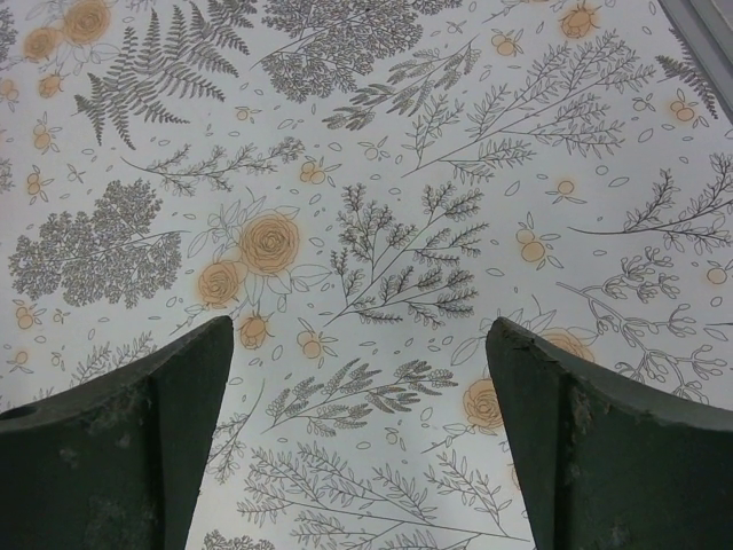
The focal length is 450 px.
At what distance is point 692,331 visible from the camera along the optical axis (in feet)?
0.762

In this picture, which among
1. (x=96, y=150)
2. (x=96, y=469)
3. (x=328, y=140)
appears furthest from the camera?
(x=96, y=150)

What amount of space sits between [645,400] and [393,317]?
0.183m

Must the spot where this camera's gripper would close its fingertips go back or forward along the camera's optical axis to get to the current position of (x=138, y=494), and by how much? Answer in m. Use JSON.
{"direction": "back", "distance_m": 0.061}

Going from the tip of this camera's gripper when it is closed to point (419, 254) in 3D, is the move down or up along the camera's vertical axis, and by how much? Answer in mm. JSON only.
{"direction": "up", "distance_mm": 30}

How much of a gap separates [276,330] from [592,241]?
18.9cm

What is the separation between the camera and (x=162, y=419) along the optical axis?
0.323ft

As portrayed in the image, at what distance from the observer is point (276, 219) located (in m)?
0.283

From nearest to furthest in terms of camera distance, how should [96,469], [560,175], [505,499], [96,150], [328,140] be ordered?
1. [96,469]
2. [505,499]
3. [560,175]
4. [328,140]
5. [96,150]

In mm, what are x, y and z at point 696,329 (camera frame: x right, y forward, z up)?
(174, 232, -28)

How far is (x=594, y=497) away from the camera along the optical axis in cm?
8.2

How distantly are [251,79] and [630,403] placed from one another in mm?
302

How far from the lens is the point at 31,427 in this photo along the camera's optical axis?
2.57 inches

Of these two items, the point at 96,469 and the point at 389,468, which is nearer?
the point at 96,469

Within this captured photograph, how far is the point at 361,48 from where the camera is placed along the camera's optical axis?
29.5cm

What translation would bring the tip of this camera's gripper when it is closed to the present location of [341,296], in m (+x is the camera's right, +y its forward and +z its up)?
(-0.011, 0.118, 0.006)

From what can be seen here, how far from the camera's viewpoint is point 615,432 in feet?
0.248

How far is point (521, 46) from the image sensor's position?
27.7 cm

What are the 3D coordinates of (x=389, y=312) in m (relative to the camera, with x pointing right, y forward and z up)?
(0.015, 0.261, -0.021)

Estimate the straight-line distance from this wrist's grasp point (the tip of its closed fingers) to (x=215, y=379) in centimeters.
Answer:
4.7

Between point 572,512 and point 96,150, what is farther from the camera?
point 96,150

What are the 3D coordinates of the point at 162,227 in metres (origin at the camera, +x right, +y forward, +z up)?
(-0.134, 0.296, 0.033)

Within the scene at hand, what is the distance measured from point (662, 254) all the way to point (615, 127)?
0.256 ft

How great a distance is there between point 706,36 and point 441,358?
244 millimetres

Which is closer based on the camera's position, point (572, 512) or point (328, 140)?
point (572, 512)

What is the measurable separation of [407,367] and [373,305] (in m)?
0.040

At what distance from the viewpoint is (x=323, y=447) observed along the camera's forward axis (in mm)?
254
